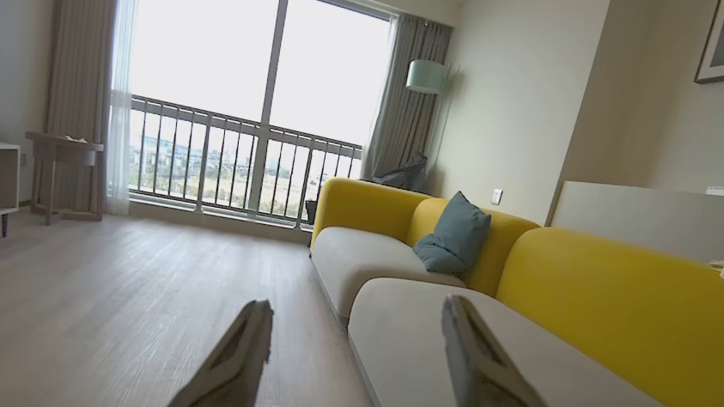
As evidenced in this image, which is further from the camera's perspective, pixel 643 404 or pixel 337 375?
pixel 337 375

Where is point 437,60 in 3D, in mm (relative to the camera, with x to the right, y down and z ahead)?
(638, -1195, 3748)

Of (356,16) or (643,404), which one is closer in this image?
(643,404)

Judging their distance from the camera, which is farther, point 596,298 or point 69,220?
point 69,220

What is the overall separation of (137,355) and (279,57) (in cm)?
286.9

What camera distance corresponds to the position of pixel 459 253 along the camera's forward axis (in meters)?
1.78

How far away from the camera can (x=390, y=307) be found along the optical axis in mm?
1283

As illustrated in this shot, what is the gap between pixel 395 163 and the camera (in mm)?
3750

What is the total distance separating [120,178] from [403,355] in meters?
3.03

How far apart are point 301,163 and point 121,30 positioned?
5.438 feet

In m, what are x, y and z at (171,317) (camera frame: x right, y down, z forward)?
(-0.761, 0.456, 1.660)

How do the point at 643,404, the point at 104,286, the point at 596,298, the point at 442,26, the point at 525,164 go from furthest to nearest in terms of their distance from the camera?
the point at 442,26
the point at 525,164
the point at 104,286
the point at 596,298
the point at 643,404

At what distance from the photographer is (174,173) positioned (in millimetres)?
3568

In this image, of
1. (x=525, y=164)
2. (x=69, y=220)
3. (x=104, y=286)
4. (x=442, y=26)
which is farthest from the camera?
(x=442, y=26)

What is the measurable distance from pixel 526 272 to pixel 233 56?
301.6 cm

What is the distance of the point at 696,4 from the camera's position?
1.84 m

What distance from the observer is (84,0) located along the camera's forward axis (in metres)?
3.09

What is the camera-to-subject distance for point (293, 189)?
12.420 feet

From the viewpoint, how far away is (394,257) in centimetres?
195.0

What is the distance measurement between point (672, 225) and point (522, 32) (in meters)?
1.70

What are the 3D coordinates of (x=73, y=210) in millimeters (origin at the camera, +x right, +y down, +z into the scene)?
(-2043, 53, 2979)

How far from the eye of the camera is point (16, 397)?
1007mm

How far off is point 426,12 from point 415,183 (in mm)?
1405
